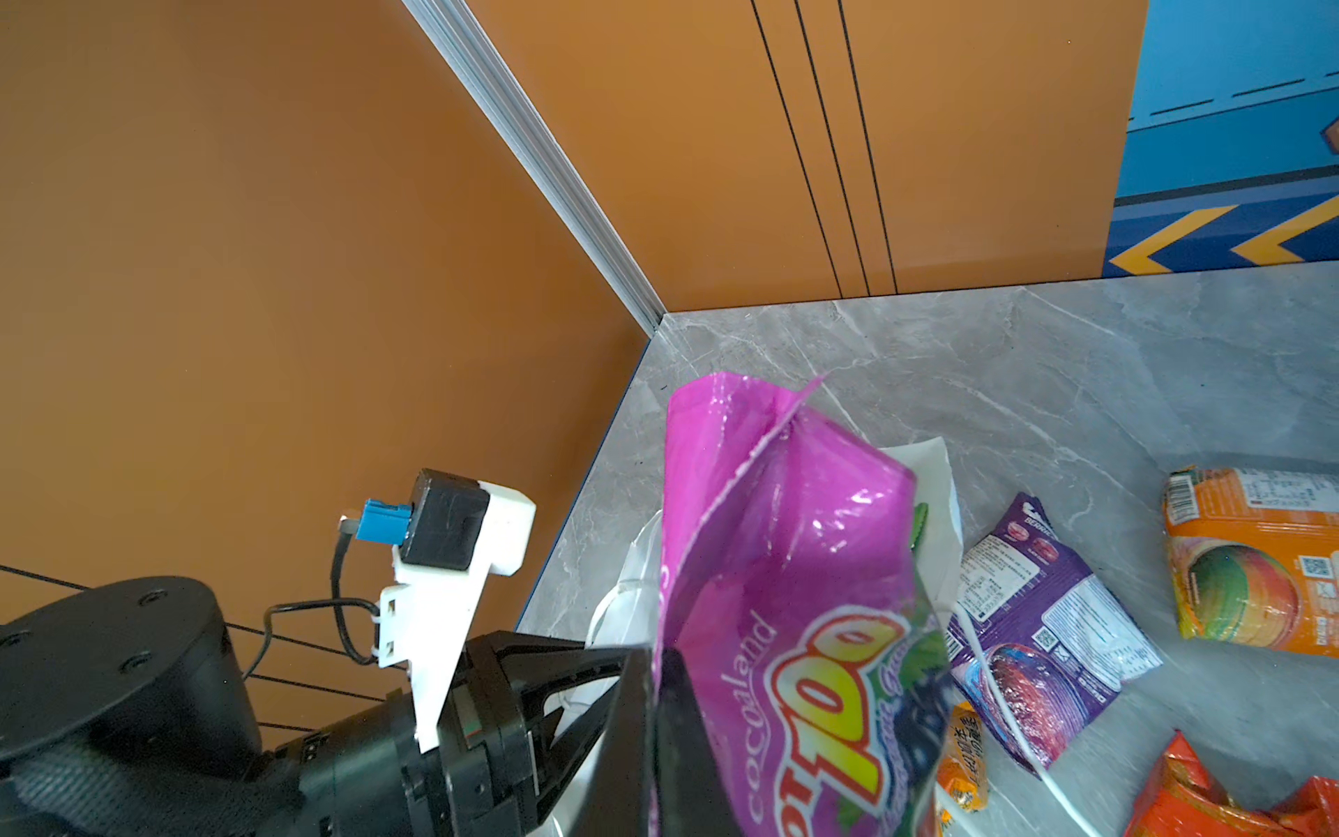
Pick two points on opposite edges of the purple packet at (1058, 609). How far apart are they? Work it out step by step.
Actual size ≈ 9.7 cm
Opposite edges: (989, 664), (1098, 579)
Size in the image = √((1098 − 989)² + (664 − 579)²) = 138 px
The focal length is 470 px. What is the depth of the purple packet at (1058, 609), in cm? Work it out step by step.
Depth = focal length × actual size / size in the image = 470 × 9.7 / 138 = 33.0 cm
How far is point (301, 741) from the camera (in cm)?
18.3
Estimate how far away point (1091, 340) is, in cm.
46.9
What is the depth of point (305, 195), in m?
0.48
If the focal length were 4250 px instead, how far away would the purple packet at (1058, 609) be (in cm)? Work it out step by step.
Depth = focal length × actual size / size in the image = 4250 × 9.7 / 138 = 298.7 cm
